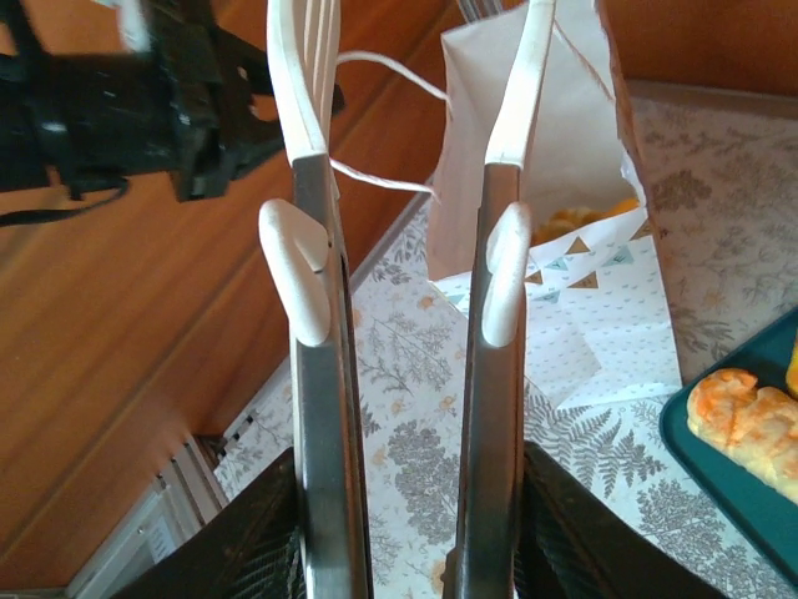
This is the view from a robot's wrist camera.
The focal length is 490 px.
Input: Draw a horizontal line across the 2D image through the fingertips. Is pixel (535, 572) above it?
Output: No.
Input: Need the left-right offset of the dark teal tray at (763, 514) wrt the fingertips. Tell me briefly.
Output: My estimate is 25.8 centimeters right.
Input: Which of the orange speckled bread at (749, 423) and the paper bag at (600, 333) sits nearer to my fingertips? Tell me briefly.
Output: Should be the paper bag.
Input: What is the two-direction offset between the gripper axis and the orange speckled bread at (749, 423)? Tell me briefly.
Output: The gripper should go 24.2 centimeters right and 15.5 centimeters down.
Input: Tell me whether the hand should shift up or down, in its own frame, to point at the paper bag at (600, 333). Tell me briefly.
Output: Shift down.
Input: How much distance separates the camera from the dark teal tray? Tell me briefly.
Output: It's about 34.5 centimeters away.
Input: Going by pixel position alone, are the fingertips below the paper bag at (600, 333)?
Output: Yes.
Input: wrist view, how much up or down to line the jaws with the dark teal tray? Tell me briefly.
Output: 21.9 centimeters down relative to the gripper axis.
